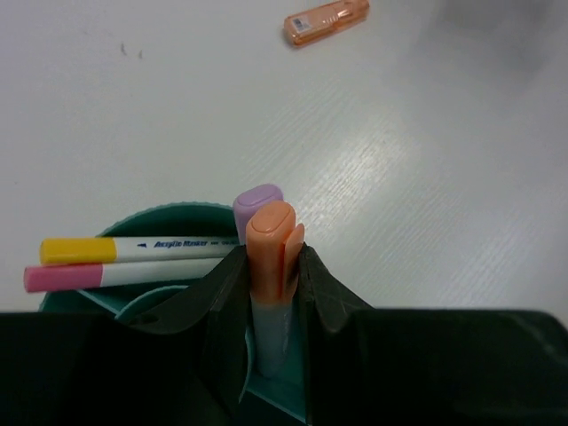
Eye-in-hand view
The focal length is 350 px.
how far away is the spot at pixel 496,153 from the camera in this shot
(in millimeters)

approx. 302mm

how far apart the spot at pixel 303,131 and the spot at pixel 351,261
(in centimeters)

approx. 11.6cm

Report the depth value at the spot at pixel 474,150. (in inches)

approx. 11.9in

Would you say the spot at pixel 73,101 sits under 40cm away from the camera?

yes

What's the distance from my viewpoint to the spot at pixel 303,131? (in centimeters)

approx. 29.6cm

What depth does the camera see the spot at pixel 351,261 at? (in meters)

approx. 0.271m

